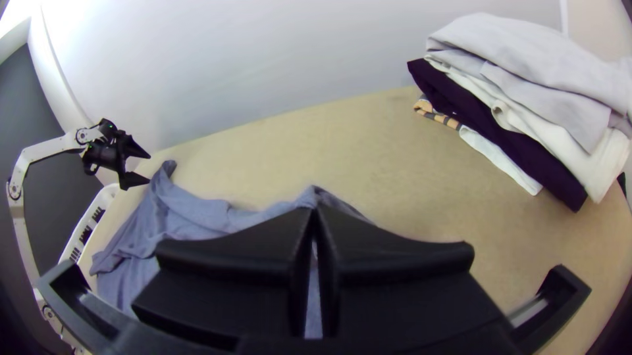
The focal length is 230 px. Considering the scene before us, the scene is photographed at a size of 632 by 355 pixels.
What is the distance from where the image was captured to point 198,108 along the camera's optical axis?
0.624m

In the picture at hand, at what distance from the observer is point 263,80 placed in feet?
1.778

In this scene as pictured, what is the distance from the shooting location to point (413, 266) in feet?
0.119

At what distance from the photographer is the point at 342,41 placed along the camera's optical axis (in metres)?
0.452

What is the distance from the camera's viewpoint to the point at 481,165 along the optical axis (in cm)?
21.4

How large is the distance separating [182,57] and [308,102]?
386 mm

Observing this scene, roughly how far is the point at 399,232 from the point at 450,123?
178mm

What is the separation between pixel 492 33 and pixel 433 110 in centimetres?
14.8

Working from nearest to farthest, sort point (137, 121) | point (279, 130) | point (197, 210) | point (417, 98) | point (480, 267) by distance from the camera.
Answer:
point (480, 267)
point (197, 210)
point (417, 98)
point (279, 130)
point (137, 121)

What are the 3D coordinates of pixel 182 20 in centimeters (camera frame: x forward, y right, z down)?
(44.3, -35.1, -34.2)

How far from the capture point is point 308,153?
351mm

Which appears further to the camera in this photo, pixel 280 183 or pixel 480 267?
pixel 280 183

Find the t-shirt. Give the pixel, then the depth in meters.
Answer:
[191,213], 0.301 meters

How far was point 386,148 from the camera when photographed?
0.974 feet

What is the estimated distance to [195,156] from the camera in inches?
19.75

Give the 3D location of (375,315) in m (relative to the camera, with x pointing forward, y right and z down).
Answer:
(0.031, 0.010, 0.029)

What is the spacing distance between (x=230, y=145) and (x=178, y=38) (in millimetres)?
353

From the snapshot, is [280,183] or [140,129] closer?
[280,183]
